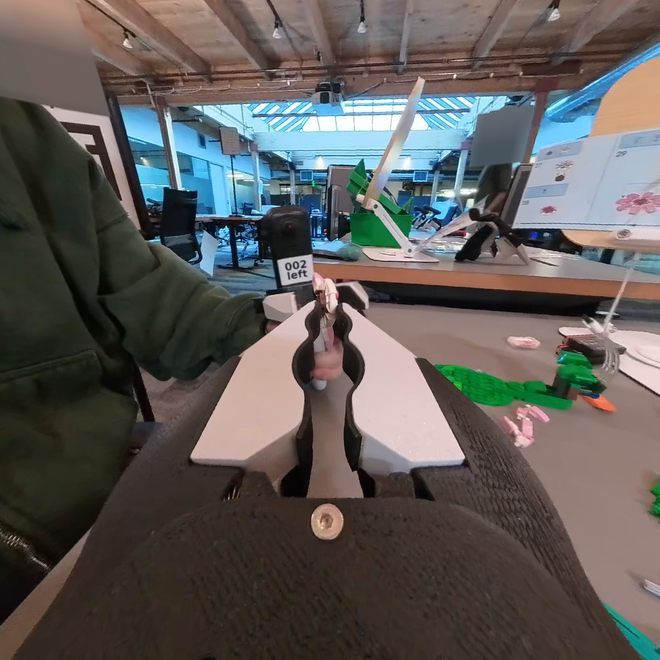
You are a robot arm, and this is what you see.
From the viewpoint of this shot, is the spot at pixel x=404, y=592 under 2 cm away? No.
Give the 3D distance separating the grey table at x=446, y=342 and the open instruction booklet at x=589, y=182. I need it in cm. About 29.6 cm.
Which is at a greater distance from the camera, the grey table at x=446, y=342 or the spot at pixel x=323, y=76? The spot at pixel x=323, y=76.
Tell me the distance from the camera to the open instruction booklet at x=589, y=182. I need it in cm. About 39.0 cm.
